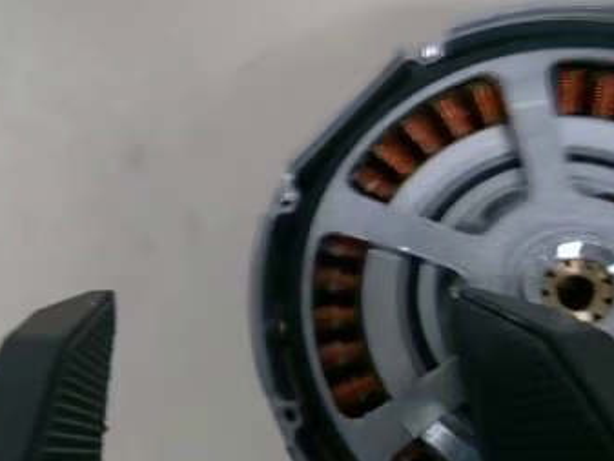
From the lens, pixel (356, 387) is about 10.9 centimetres away.
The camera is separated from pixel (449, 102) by 11.2 centimetres.
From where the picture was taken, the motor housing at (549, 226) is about 10.7 centimetres away.
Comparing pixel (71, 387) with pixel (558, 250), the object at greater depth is pixel (558, 250).
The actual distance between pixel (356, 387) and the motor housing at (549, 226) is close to 3.6 centimetres.
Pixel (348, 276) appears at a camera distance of 11.1 centimetres.
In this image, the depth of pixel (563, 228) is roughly 10.6 centimetres.
